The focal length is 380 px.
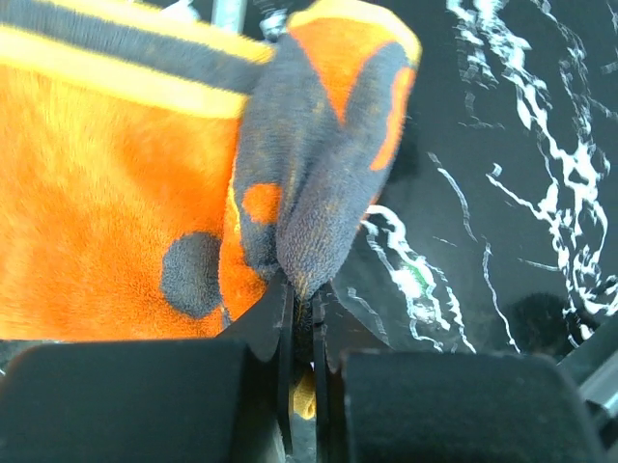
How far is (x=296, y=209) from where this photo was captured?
0.127m

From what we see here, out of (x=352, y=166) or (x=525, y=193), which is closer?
(x=352, y=166)

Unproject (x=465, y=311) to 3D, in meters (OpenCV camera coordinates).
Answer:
(0.085, 0.041, 0.204)

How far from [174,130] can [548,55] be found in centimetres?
22.5

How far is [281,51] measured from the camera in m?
0.149

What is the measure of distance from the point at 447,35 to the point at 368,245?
12.6cm

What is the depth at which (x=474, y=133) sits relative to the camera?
8.23 inches

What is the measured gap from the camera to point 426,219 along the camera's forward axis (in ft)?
0.650

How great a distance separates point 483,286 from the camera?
0.208 metres

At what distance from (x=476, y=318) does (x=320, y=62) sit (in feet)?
0.512

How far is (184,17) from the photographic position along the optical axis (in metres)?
0.165

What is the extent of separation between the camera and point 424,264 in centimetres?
19.7

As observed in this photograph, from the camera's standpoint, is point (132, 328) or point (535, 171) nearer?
point (132, 328)

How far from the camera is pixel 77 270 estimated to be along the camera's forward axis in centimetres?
14.0

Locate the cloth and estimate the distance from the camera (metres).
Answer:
(319, 183), 0.127 metres

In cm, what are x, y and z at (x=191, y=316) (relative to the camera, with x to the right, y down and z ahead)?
(-4.8, 3.3, 15.2)

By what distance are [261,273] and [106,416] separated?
0.101 m
